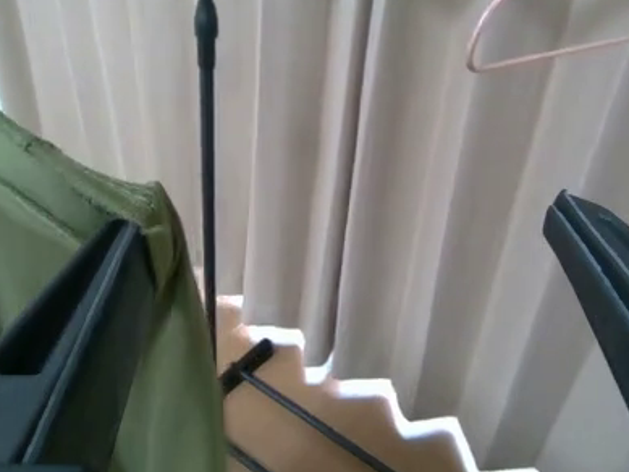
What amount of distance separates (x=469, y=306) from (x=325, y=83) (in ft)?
1.623

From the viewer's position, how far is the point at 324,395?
49.12 inches

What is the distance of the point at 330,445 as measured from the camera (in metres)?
1.130

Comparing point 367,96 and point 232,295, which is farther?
point 232,295

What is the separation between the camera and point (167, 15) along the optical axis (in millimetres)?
1139

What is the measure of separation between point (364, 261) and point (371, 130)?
283mm

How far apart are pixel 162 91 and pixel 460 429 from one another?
1.024 meters

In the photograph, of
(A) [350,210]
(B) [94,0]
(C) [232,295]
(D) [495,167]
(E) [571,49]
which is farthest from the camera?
(C) [232,295]

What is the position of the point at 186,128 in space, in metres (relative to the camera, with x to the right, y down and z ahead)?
(-0.314, -0.265, 1.294)

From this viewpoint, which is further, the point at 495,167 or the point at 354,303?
the point at 354,303

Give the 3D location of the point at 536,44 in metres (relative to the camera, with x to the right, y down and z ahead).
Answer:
(0.306, -0.266, 0.718)

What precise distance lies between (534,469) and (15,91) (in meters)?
1.790

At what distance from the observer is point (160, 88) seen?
4.054 ft

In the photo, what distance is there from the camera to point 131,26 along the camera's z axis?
3.881ft

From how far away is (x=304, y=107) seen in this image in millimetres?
1035

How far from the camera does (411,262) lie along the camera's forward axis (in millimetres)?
1028

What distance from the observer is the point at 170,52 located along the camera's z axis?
1.182 m

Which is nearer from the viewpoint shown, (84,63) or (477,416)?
(477,416)

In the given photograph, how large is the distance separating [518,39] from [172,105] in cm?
82.6

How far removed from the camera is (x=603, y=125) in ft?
2.201

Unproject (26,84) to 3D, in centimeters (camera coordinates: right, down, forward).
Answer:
(-90.9, -47.8, 165.6)

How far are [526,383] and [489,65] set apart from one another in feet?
1.840

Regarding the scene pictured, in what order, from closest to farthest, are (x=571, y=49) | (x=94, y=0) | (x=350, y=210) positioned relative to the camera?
(x=571, y=49) < (x=350, y=210) < (x=94, y=0)
